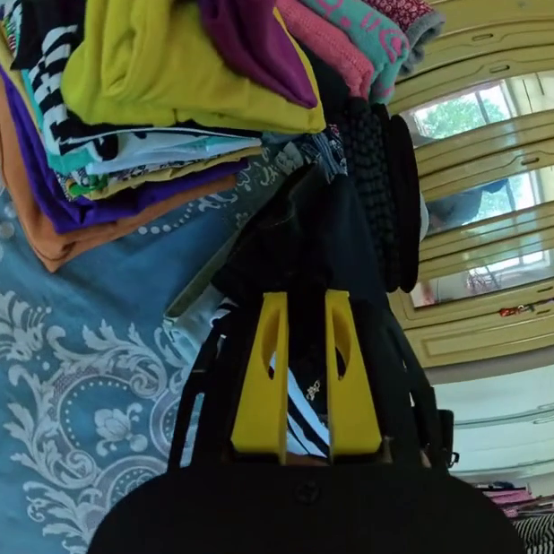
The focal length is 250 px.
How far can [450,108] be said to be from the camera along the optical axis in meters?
1.057

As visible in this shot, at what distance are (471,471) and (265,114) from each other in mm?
4612

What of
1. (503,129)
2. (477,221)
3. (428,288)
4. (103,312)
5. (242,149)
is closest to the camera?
(103,312)

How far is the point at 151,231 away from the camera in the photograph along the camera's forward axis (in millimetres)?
415

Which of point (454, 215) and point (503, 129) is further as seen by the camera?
point (454, 215)

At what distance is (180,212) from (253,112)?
11.79 inches

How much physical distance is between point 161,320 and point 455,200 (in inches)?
67.10

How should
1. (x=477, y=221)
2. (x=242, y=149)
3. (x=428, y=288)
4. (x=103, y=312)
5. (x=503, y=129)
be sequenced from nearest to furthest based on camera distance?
(x=103, y=312) → (x=242, y=149) → (x=503, y=129) → (x=477, y=221) → (x=428, y=288)

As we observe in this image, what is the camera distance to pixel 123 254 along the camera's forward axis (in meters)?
0.368

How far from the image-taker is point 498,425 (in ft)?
5.846

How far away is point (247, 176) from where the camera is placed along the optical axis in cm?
65.3

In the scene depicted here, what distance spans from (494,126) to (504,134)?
7.4 centimetres

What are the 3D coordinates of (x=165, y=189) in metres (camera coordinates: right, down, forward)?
(-0.179, -0.140, 0.374)

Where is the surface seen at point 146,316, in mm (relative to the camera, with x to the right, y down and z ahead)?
(-210, 59, 374)

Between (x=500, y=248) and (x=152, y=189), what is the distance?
1902 millimetres

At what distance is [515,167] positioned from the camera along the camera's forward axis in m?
0.996

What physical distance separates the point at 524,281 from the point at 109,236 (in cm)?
221.5

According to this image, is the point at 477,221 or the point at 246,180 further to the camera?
the point at 477,221

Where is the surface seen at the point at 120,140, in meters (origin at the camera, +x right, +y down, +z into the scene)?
(-0.142, -0.124, 0.187)

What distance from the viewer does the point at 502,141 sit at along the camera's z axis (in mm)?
978

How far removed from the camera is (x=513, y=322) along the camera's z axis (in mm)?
1384

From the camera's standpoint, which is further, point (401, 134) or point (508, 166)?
point (508, 166)

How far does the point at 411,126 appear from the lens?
3.958 feet
